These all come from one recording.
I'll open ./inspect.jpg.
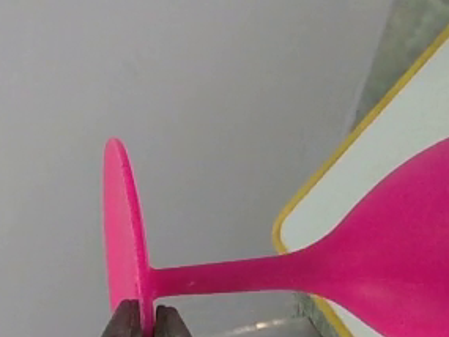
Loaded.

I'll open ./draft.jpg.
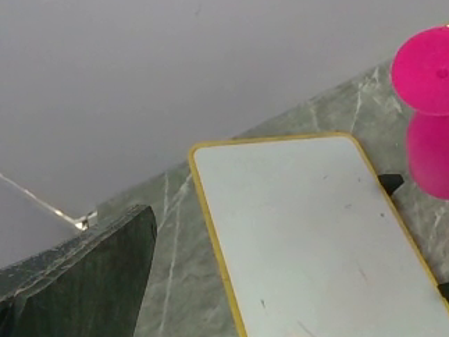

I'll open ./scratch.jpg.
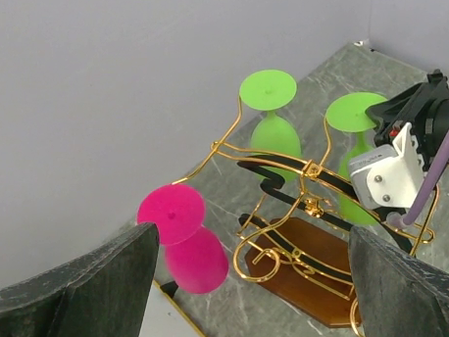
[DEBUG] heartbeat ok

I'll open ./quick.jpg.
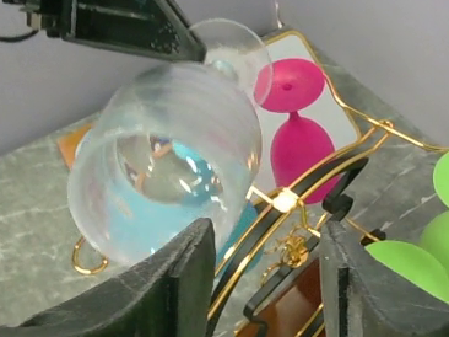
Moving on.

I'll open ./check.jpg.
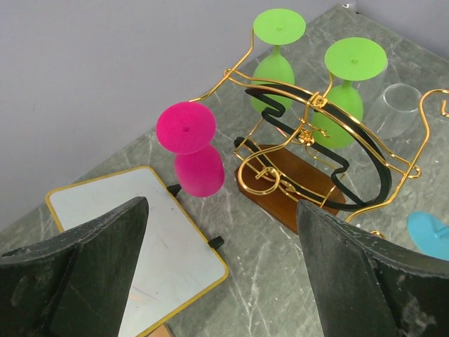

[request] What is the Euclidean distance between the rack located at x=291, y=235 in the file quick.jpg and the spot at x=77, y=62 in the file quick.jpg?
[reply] 63.3 centimetres
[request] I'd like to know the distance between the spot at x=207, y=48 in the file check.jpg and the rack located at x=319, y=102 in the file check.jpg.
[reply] 40.6 centimetres
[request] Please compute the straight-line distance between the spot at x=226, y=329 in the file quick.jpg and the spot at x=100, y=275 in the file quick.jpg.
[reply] 20.3 centimetres
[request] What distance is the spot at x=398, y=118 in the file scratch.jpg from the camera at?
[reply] 32.2 centimetres
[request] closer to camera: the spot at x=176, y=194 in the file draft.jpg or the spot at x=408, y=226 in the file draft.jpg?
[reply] The spot at x=408, y=226 in the file draft.jpg
